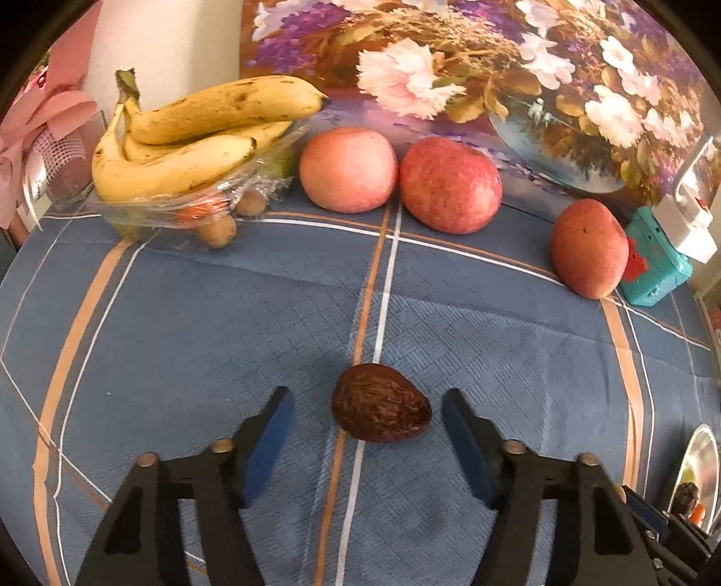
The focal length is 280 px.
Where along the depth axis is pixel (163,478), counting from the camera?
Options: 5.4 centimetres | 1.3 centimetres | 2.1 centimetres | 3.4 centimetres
5.4 centimetres

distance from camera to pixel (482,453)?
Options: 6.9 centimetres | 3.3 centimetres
6.9 centimetres

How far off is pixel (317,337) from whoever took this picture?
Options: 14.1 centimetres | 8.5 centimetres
14.1 centimetres

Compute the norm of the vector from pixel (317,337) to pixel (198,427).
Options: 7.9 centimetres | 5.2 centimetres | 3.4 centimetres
7.9 centimetres

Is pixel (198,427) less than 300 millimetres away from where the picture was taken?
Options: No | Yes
Yes

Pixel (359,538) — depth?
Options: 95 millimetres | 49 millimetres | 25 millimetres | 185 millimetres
95 millimetres

